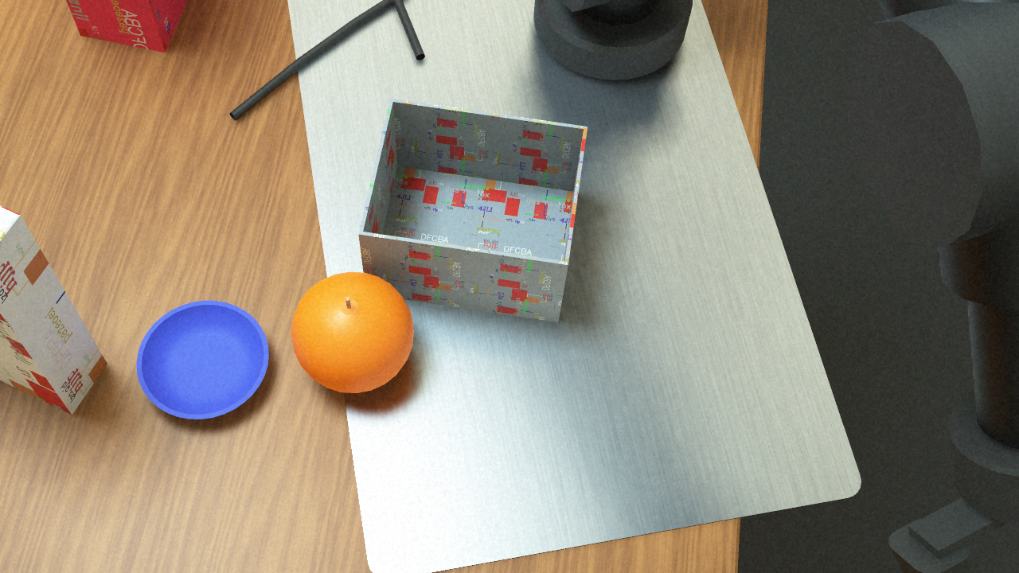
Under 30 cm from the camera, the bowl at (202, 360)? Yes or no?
No
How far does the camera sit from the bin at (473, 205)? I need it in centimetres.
82.8 cm
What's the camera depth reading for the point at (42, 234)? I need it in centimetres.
81.0 cm
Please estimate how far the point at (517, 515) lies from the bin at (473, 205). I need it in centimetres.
21.0 cm
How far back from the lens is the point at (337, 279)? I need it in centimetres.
73.3 cm
